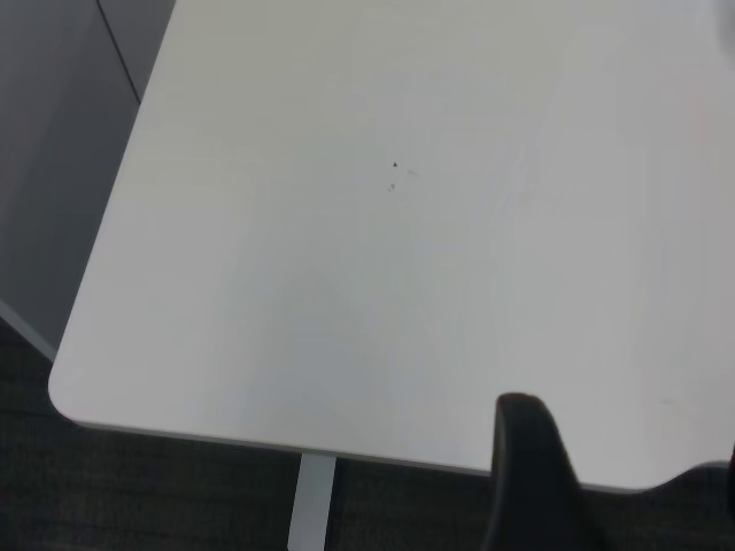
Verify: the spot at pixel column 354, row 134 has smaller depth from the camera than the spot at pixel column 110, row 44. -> yes
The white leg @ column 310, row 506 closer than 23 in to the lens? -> no
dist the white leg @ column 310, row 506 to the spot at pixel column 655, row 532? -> The vector from the white leg @ column 310, row 506 to the spot at pixel column 655, row 532 has a length of 25.6 in.
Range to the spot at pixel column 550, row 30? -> In this image, the depth of the spot at pixel column 550, row 30 is roughly 24.9 in.
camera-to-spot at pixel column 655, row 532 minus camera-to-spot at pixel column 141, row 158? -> Subtracting the depth of the spot at pixel column 141, row 158 from that of the spot at pixel column 655, row 532 gives 29.8 in.
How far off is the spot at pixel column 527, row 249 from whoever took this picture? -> The camera is separated from the spot at pixel column 527, row 249 by 21.2 in.
